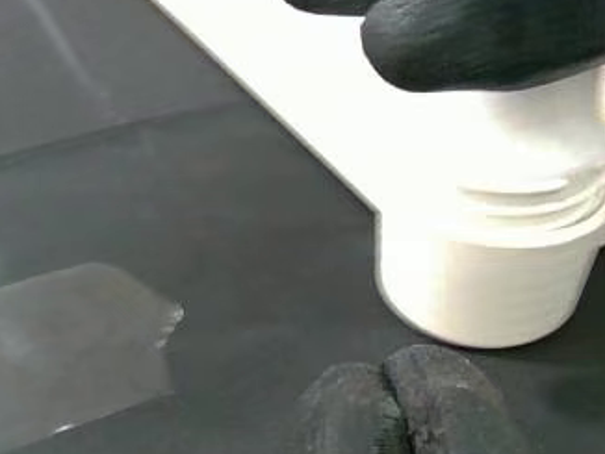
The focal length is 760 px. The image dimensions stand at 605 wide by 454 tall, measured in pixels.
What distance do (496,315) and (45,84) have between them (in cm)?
22.2

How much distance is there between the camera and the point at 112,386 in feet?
0.65

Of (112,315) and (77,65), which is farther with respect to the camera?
(77,65)

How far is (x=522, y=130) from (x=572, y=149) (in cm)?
1.3

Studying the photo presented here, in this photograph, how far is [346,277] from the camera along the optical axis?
229mm

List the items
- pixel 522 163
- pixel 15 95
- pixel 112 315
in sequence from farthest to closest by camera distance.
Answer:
1. pixel 15 95
2. pixel 112 315
3. pixel 522 163

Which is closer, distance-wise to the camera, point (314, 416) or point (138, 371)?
point (314, 416)

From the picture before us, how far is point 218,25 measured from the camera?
320mm

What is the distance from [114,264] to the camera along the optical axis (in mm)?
237

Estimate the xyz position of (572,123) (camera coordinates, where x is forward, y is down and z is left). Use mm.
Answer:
(158, -22, -56)

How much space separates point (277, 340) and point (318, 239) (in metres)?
0.04

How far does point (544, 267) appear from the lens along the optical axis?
17.5 centimetres

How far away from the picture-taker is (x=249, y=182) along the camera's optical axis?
269 millimetres

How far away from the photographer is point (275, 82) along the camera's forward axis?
0.926ft

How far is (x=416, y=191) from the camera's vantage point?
0.582 feet

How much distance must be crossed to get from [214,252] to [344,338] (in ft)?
0.18

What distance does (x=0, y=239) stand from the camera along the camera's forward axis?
9.75 inches

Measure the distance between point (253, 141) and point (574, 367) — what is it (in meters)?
0.15

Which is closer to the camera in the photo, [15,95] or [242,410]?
[242,410]

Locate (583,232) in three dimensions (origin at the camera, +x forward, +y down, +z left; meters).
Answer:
(0.171, 0.001, -0.064)

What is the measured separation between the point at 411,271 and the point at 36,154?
16.0 centimetres

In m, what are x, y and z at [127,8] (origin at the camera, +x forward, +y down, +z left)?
(0.385, -0.105, 0.085)

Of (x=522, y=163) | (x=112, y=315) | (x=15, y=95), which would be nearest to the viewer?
(x=522, y=163)
